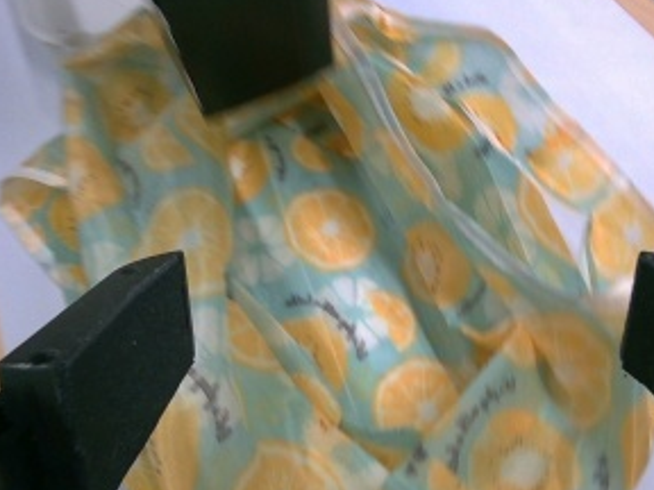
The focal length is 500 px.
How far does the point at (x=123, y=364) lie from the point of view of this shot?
7.5 cm
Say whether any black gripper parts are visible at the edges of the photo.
Yes, there are.
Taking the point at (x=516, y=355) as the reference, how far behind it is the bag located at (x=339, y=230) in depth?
7.6 cm
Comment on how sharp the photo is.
The photo is soft and somewhat blurry, so the fine details are hard to make out.
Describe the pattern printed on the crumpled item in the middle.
Orange citrus slices with dark lettering
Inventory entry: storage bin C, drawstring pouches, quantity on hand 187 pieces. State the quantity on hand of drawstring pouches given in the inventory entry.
The entry lists 187 pieces on hand.
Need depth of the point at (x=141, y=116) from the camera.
24.3 cm
